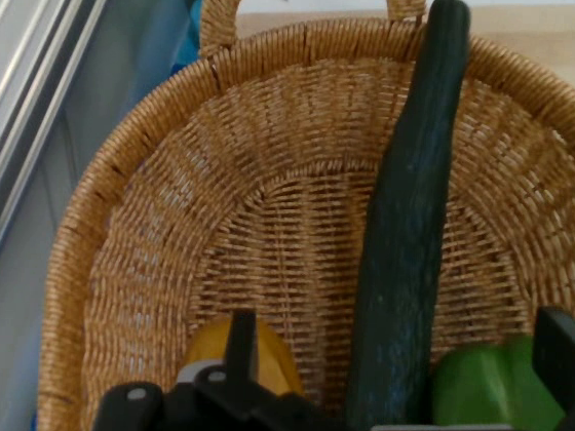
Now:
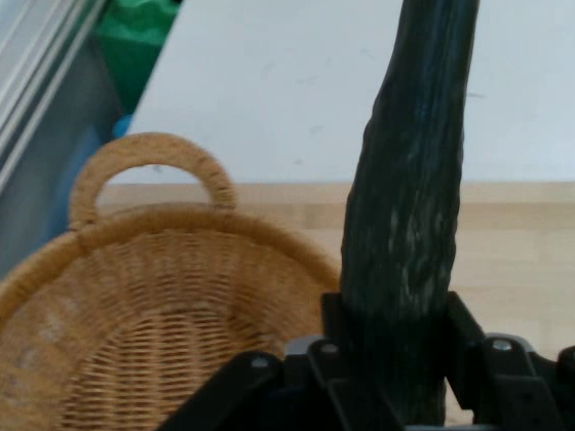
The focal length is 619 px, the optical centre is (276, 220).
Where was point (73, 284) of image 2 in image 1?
[203, 134]
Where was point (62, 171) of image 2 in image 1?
[144, 30]
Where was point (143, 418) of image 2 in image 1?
[298, 301]
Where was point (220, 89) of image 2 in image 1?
out of view
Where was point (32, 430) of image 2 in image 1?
[164, 312]
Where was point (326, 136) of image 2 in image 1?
out of view
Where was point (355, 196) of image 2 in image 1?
moved
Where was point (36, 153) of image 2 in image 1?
[118, 4]
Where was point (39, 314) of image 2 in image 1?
[165, 171]
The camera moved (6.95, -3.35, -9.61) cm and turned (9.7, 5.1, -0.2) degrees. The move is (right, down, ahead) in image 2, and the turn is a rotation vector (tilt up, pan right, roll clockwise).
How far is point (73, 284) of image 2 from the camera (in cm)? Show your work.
Same point in image 1: (203, 134)
Lens distortion: small
Corrected for the turn = (203, 134) rotated by (-9.7, -5.1, 0.2) degrees = (147, 239)
Shift in x = 147 - 73 = 74 px
Pixels from centre = 147 - 276 = -129 px
Depth = (focal length · move right - pixels from centre · move ahead) / shift = (619 · 6.95 - (-129) · (-9.61)) / 74 = (4302.05 - 1239.69) / 74 = 3062.36 / 74 = 41.4 cm
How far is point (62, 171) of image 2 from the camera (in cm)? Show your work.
Same point in image 1: (144, 30)
Lens distortion: small
Corrected for the turn = (144, 30) rotated by (-9.7, -5.1, 0.2) degrees = (92, 137)
Shift in y = 137 - 171 = -34 px
Pixels from centre = 137 - 220 = -83 px
Depth = (focal length · move down - pixels from centre · move ahead) / shift = (619 · (-3.35) - (-83) · (-9.61)) / (-34) = (-2073.65 - 797.63) / (-34) = -2871.28 / (-34) = 84.4 cm
